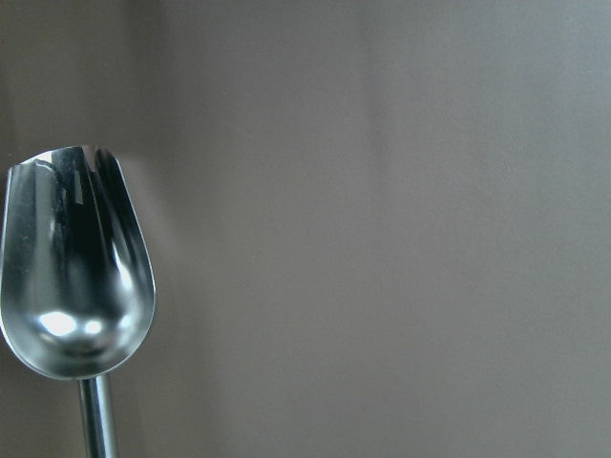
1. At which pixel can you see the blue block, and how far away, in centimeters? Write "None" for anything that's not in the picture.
None
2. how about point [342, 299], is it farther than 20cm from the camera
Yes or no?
Yes.
